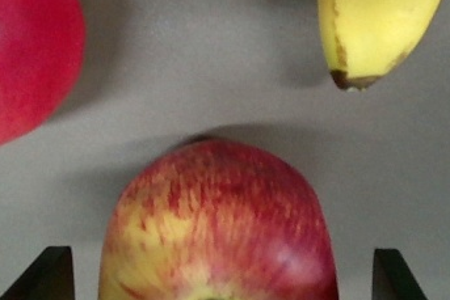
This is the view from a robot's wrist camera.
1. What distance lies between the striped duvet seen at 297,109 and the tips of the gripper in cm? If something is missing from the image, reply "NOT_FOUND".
NOT_FOUND
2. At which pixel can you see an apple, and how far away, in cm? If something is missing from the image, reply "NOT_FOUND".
219,269, 12.2 centimetres
